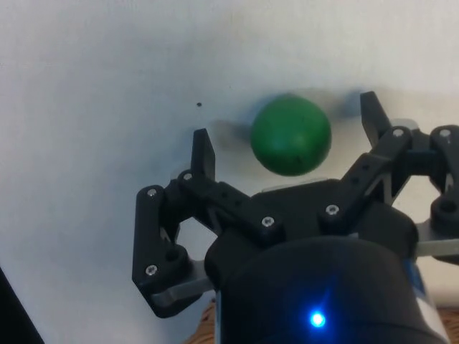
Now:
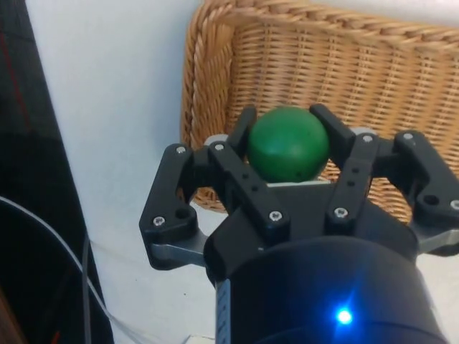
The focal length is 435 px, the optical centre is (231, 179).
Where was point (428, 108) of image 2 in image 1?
out of view
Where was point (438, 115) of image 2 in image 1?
out of view
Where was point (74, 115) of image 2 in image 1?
out of view
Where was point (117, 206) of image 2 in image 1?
out of view
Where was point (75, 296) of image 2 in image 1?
out of view
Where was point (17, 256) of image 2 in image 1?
out of view
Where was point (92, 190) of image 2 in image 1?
out of view
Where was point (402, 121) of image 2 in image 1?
out of view
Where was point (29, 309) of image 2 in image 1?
out of view
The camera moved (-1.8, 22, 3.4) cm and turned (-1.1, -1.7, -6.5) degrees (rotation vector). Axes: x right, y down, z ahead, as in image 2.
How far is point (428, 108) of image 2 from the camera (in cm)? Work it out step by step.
In image 1: out of view, so can't triangulate
Depth ≈ 36.1 cm
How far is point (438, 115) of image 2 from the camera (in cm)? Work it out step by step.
In image 1: out of view, so can't triangulate
Depth ≈ 36.4 cm
